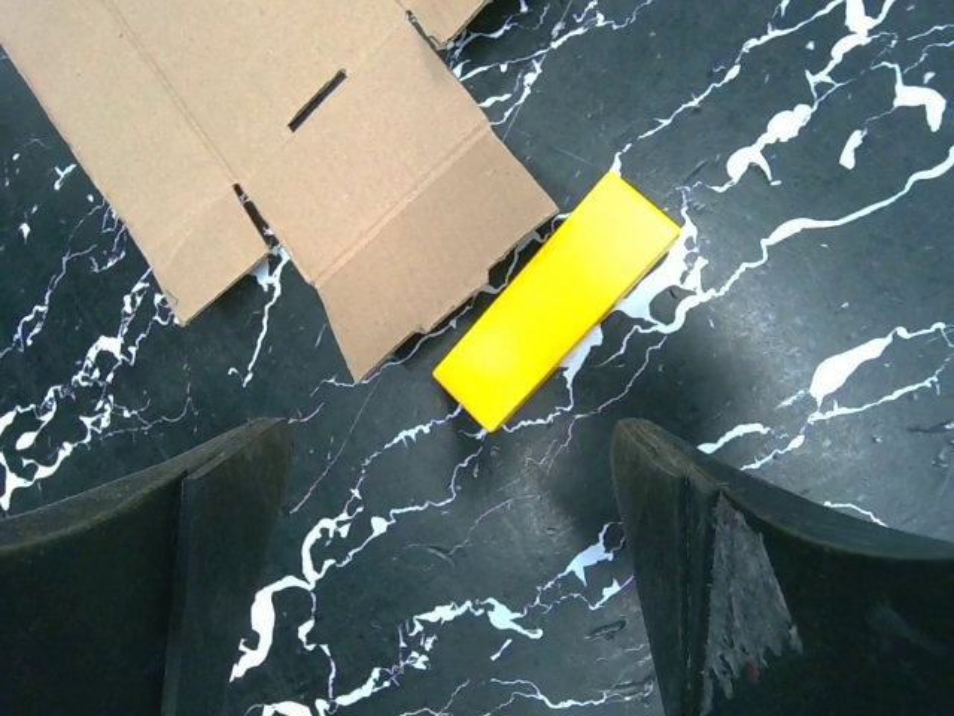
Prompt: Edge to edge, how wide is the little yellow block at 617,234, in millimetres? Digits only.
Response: 28

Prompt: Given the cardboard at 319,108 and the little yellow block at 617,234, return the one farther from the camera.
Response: cardboard

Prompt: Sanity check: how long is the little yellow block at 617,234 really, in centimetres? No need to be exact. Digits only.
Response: 9

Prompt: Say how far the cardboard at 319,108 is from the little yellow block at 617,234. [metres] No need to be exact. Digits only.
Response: 0.13

